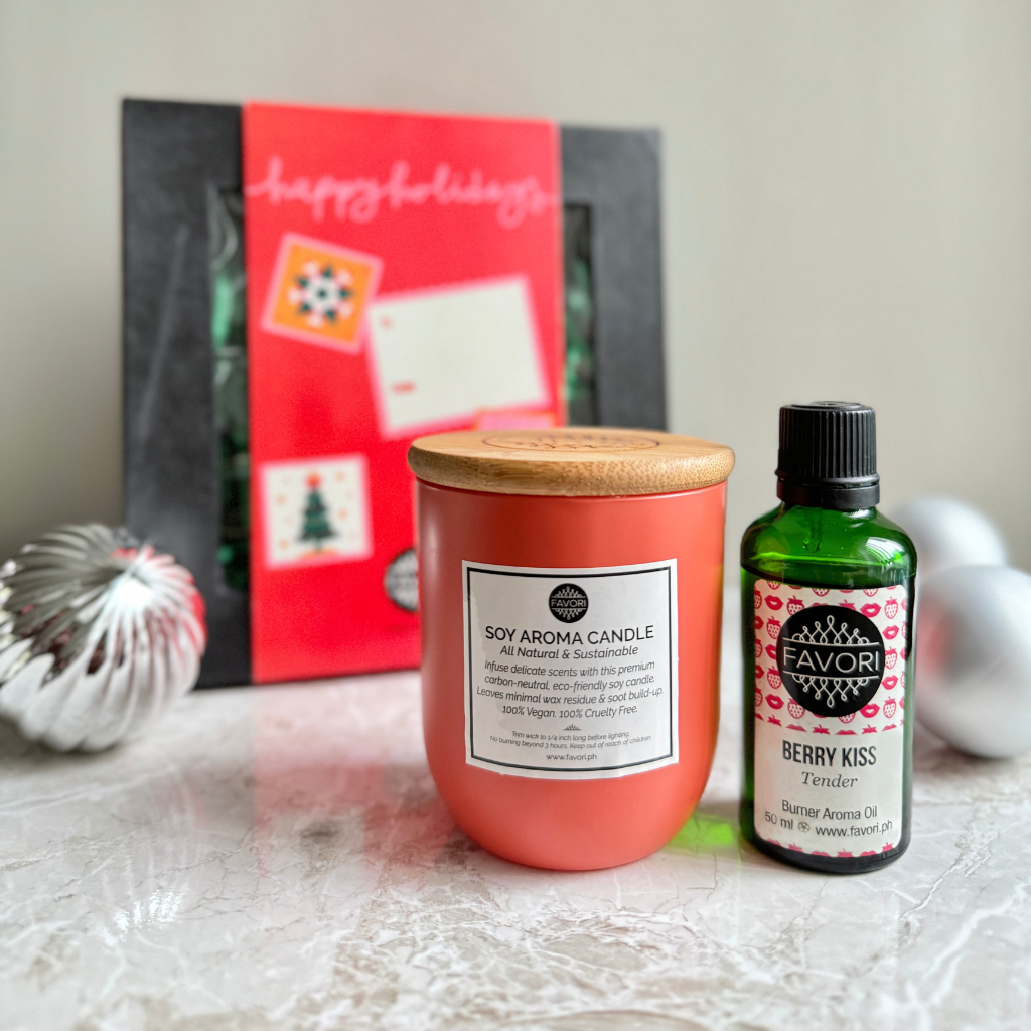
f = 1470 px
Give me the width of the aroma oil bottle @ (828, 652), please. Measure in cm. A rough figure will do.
I'd estimate 4 centimetres.
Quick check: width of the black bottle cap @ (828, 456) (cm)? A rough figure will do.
I'd say 2 centimetres.
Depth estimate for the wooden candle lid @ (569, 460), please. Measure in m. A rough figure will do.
The depth is 0.31 metres.
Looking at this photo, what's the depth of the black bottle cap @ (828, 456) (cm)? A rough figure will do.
Depth: 32 centimetres.
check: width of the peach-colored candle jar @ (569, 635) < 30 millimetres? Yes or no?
no
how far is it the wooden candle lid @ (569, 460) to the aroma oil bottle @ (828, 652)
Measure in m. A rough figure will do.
Roughly 0.07 metres in a straight line.
